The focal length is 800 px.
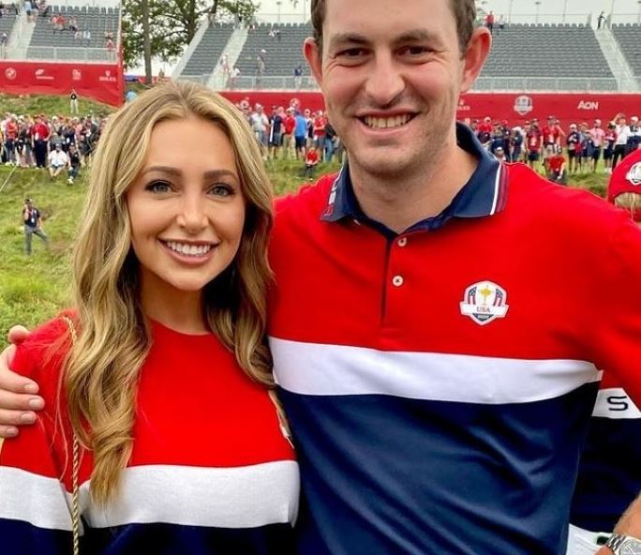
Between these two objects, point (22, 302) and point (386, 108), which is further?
point (22, 302)

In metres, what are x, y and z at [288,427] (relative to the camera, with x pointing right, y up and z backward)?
(-0.09, -0.43, -2.29)

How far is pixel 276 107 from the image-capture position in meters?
27.0

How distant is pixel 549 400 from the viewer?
6.91 ft

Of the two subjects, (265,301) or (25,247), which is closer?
(265,301)

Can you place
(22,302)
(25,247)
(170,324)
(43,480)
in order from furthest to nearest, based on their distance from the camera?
(25,247) → (22,302) → (170,324) → (43,480)

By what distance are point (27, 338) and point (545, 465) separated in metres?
1.42

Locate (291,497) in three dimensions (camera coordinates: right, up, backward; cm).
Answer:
(-8, -60, -219)

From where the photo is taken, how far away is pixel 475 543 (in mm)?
2047

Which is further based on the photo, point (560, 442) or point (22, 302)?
point (22, 302)

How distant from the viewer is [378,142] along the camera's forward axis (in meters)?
2.14

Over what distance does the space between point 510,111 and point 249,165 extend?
27090 millimetres

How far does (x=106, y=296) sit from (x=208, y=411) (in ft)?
1.43

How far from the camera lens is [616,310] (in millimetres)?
2008

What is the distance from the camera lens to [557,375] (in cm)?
210

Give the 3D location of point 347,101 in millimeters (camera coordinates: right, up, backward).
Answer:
(73, 481, -2189)

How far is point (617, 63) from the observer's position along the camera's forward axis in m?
33.2

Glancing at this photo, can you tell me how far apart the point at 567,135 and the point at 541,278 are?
2487cm

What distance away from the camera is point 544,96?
2800cm

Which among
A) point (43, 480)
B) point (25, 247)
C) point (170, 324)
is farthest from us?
point (25, 247)

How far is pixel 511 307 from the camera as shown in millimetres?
2084

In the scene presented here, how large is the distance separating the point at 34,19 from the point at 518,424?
118 ft

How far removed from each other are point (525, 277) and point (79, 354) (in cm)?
119
